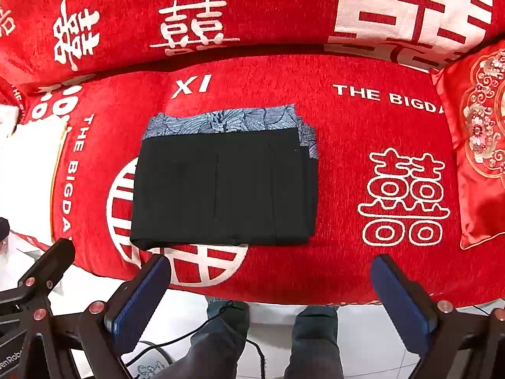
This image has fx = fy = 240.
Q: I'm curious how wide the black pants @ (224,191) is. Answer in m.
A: about 0.199m
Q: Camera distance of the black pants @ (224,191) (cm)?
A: about 32.3cm
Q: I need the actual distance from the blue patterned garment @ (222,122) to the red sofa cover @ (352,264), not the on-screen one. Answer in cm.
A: about 30.6cm
